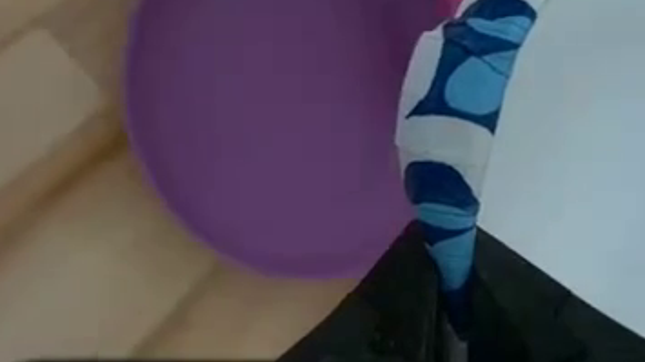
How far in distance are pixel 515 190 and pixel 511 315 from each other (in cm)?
7.3

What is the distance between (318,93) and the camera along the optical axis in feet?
1.05

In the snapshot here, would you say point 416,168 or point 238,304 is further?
point 238,304

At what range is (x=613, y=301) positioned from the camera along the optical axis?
0.502ft

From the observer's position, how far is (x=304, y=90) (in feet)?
1.04

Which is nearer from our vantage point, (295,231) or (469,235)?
(469,235)

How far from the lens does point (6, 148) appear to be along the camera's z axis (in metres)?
0.26

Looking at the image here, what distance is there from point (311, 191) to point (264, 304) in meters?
0.07

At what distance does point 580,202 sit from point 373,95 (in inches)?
8.07

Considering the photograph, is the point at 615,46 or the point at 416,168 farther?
the point at 615,46

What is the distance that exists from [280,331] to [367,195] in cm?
8.8

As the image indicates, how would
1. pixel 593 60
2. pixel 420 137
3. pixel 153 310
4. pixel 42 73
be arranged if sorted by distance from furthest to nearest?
pixel 153 310, pixel 42 73, pixel 593 60, pixel 420 137

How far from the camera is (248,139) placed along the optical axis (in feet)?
1.00

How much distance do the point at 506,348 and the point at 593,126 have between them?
0.10 meters

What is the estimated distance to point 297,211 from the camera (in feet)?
1.04

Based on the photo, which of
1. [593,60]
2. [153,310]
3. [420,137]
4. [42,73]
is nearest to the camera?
[420,137]

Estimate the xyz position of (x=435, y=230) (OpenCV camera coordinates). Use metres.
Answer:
(0.017, 0.007, 0.086)

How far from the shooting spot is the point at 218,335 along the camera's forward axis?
12.27 inches

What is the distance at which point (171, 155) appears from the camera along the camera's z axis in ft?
0.91

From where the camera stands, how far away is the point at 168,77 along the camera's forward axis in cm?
28.1

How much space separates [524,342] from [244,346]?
0.27 m

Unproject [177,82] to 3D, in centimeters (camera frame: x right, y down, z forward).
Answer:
(-6.7, -4.6, 28.4)

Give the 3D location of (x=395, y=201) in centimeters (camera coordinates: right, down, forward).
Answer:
(4.3, 1.1, 34.2)
